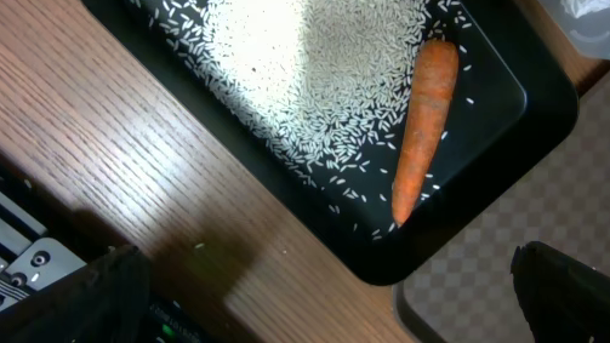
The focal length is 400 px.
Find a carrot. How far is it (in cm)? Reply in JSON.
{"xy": [437, 66], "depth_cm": 24.9}
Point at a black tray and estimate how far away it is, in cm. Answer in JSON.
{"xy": [517, 124], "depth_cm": 29.1}
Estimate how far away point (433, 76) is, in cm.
25.0
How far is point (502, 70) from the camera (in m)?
0.283
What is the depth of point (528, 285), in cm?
9.1
